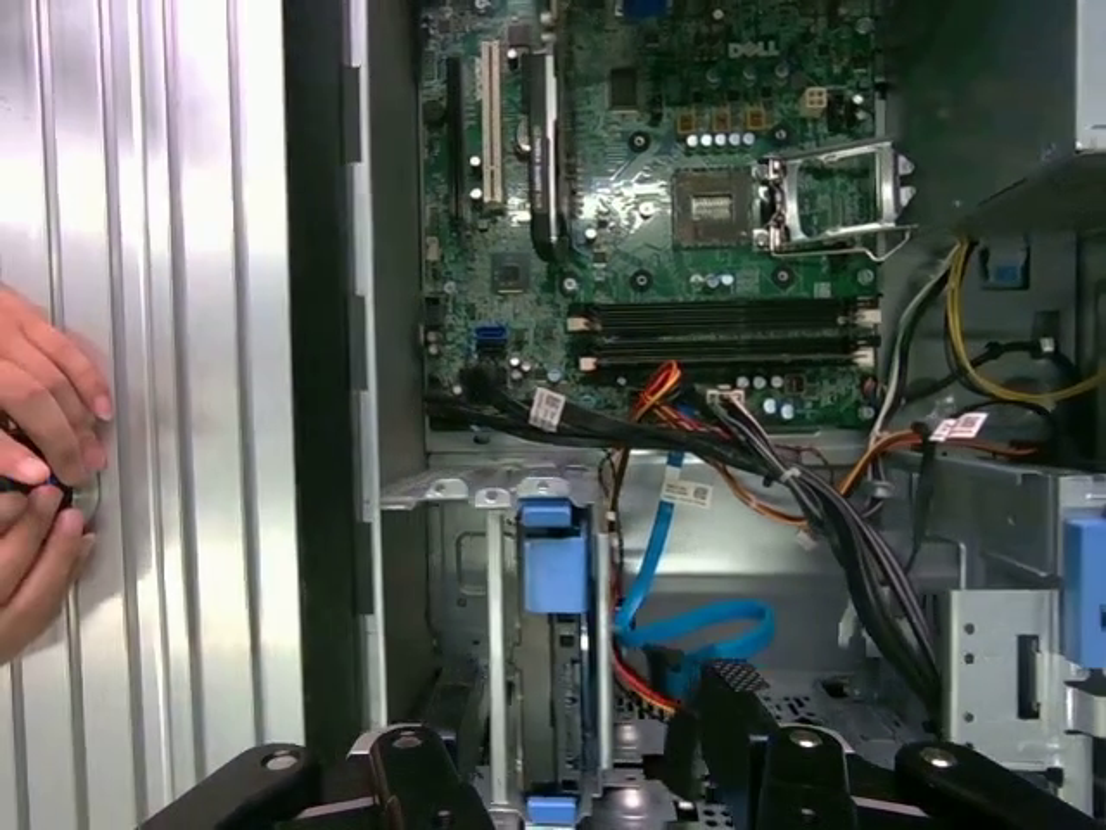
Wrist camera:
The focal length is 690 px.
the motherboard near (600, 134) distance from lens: 37.1 centimetres
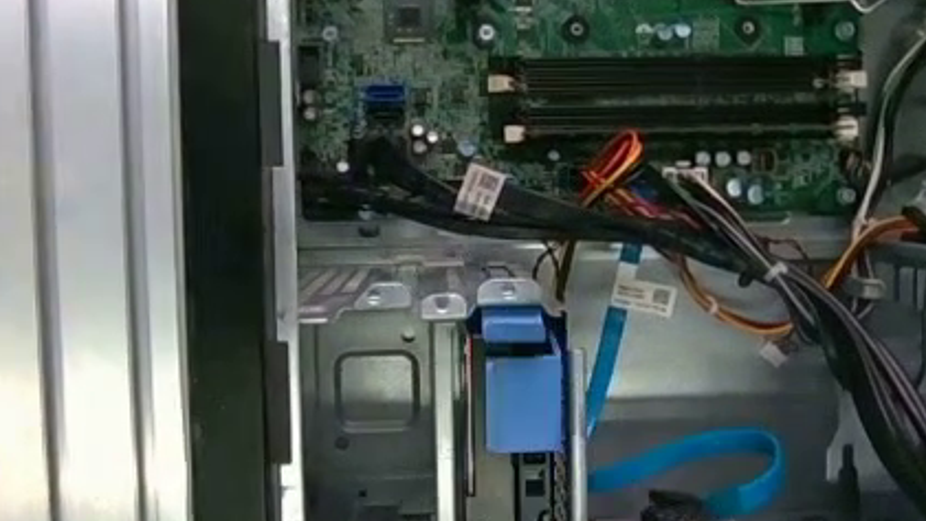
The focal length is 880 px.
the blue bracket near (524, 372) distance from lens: 23.7 centimetres
